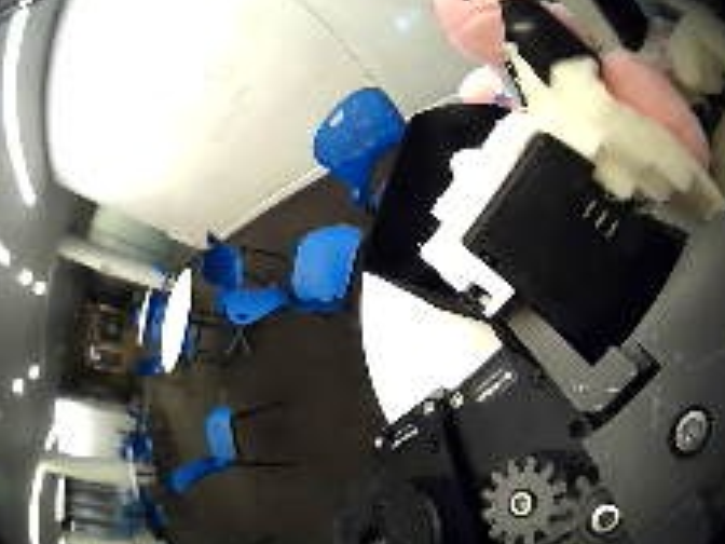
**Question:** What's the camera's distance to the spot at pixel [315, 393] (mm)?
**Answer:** Close to 1686 millimetres.

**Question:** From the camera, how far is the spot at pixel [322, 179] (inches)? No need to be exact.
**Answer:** Close to 104 inches.

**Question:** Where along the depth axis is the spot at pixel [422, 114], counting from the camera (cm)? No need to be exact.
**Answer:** Depth: 37 centimetres.

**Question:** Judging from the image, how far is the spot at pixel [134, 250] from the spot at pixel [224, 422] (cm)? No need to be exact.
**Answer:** I get 532 centimetres.

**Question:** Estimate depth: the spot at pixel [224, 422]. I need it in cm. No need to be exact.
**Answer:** About 141 centimetres from the camera.

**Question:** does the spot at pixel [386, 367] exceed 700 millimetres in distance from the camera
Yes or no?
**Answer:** no

